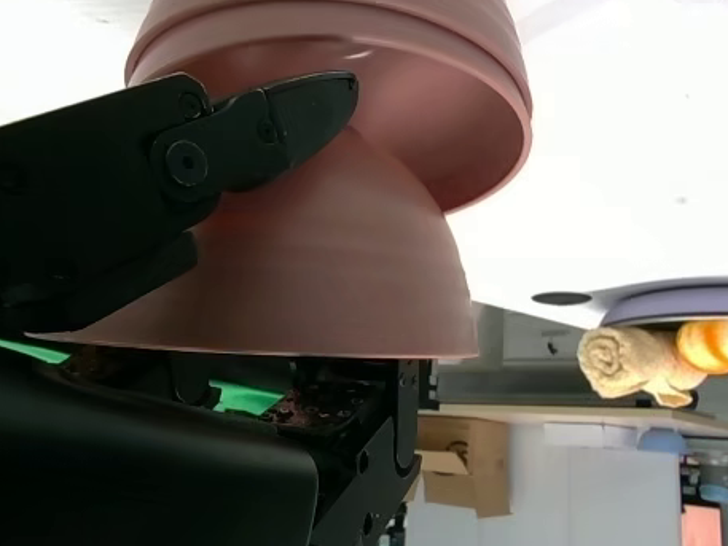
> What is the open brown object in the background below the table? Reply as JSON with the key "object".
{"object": "cardboard box"}
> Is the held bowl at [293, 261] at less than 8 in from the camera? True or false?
True
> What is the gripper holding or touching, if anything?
The gripper is holding a pink bowl.
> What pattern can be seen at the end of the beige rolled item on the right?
A spiral
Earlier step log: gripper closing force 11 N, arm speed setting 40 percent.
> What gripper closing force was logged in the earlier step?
The logged gripper closing force was 11 N.
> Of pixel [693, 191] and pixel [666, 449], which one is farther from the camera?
Probably pixel [666, 449].
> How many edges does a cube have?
A cube has twelve edges.
